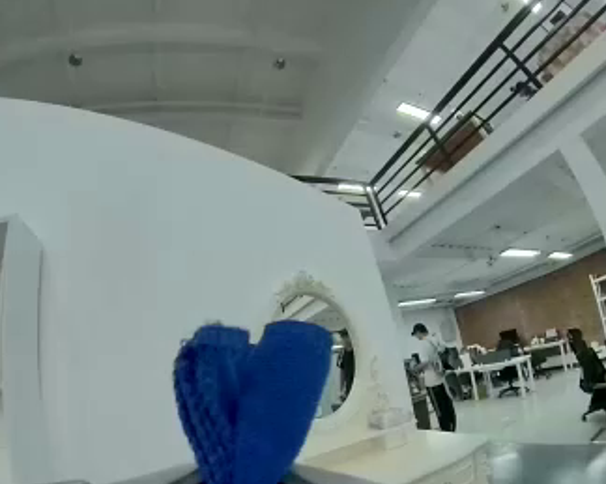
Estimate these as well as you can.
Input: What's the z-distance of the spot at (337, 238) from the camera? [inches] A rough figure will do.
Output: 62 in
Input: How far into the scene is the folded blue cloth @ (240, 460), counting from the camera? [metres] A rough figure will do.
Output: 0.07 m
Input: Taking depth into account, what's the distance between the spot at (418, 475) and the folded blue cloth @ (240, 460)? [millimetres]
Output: 980 mm
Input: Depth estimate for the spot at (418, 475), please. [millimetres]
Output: 683 mm
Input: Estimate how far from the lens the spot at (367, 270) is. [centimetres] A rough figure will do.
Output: 155 cm
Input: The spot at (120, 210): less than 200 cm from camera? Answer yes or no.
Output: yes
